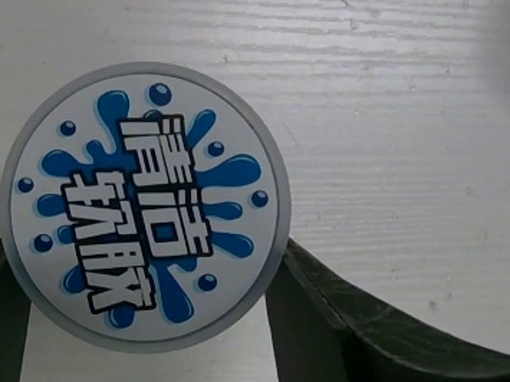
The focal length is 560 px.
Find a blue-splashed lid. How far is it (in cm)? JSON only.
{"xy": [144, 204], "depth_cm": 12.3}
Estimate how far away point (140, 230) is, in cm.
12.3
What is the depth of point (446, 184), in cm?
19.7
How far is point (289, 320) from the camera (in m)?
0.12
